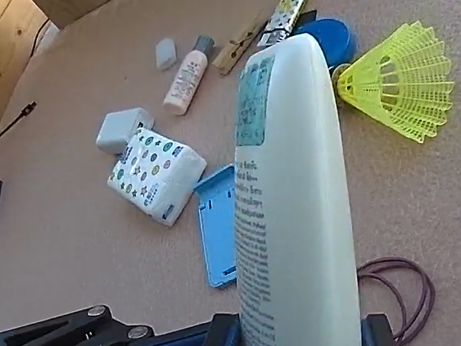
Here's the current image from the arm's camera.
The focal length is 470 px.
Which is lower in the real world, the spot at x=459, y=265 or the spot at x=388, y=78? the spot at x=459, y=265
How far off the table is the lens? 22.0 centimeters
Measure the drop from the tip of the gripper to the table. 10.5 centimeters
